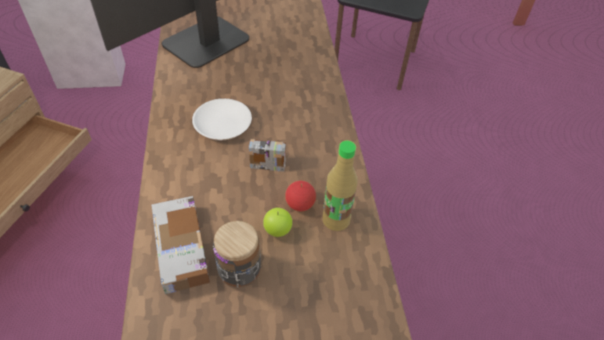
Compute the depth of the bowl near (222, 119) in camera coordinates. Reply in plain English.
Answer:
I'd estimate 123.5 centimetres.
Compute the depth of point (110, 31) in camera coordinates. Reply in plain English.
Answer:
I'd estimate 119.0 centimetres.
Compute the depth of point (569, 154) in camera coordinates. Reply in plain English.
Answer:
I'd estimate 240.3 centimetres.
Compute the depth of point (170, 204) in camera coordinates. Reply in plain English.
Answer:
I'd estimate 101.4 centimetres.
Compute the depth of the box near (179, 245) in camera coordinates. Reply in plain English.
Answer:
I'd estimate 95.2 centimetres.
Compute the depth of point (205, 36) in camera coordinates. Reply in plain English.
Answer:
I'd estimate 139.3 centimetres.
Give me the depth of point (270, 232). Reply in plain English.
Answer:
Estimated at 99.0 centimetres.
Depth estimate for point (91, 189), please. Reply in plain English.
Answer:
Somewhere near 215.9 centimetres.
